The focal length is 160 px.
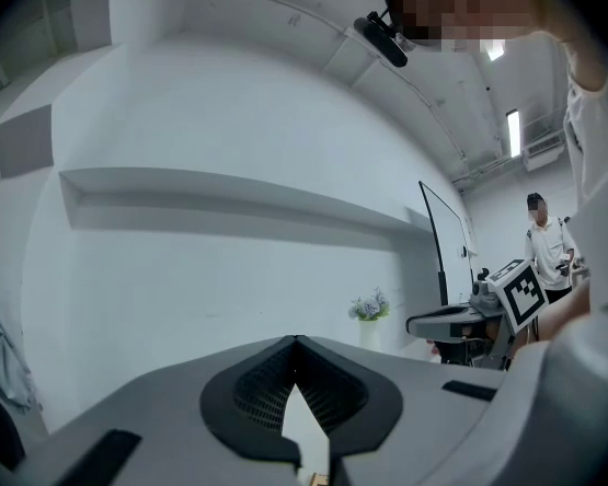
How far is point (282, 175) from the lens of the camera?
600 mm

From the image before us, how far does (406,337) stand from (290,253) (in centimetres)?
104.7

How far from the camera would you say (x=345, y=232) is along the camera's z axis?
0.92m

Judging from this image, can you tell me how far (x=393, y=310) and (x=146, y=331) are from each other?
1267mm

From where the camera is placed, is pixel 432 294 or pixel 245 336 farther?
pixel 432 294

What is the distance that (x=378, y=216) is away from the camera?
91.3 cm

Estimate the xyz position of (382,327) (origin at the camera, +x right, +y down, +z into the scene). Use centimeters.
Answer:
(47.9, 50.3, 87.4)

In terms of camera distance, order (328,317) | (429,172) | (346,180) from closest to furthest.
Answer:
(328,317) → (346,180) → (429,172)

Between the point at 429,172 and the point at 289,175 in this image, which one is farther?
the point at 429,172

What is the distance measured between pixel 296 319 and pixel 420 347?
118.4 centimetres

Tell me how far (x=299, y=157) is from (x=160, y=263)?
68.7 cm

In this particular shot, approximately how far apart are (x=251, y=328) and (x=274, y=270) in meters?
0.24

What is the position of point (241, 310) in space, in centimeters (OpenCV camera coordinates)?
(-22.4, 24.4, 54.3)

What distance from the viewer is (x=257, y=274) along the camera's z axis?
24.13 inches

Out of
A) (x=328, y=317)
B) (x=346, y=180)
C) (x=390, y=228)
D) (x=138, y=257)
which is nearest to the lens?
(x=138, y=257)

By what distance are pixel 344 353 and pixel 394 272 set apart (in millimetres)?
1174

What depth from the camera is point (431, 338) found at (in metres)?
0.18

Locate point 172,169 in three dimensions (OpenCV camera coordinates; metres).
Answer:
(-0.403, -0.237, 0.403)

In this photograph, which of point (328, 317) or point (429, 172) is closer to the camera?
point (328, 317)

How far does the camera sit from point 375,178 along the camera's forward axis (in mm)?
951

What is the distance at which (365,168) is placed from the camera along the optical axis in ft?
3.06

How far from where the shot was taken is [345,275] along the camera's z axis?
833 mm

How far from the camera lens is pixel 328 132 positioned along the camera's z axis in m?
0.86
